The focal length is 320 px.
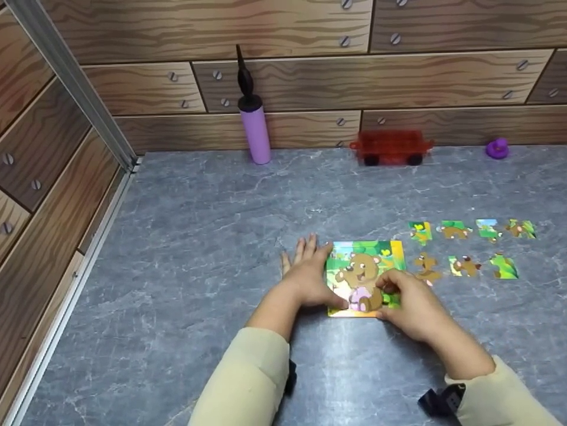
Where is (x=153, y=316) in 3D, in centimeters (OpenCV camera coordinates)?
(-23.0, 18.3, 59.3)

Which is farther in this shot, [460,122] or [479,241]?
[460,122]

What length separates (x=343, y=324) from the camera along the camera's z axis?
0.543 m

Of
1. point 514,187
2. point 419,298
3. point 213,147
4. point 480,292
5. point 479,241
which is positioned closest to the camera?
point 419,298

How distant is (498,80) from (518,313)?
0.458 m

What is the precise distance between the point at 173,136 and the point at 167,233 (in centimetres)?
26.4

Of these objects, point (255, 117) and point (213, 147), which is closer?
point (255, 117)

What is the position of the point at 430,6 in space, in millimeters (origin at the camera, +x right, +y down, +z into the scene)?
(253, -356, 531)

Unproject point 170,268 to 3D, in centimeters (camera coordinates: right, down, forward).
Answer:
(-21.9, 10.8, 64.7)

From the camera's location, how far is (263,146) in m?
0.755

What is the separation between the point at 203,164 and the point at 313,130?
0.935 feet

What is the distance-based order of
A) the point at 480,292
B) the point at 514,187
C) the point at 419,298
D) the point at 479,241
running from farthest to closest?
the point at 514,187, the point at 479,241, the point at 480,292, the point at 419,298

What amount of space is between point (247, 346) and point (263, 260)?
0.228 m

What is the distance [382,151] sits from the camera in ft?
2.361

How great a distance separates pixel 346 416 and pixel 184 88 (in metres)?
0.680

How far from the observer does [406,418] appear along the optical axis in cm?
45.9

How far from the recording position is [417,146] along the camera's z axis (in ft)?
2.341

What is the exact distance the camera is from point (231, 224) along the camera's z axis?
693 millimetres

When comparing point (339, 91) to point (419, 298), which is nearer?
point (419, 298)

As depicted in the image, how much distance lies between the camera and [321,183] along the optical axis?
73.3 cm

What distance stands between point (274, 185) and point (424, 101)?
38.1 cm

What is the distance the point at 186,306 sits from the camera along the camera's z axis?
0.597 m

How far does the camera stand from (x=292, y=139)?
0.792 m
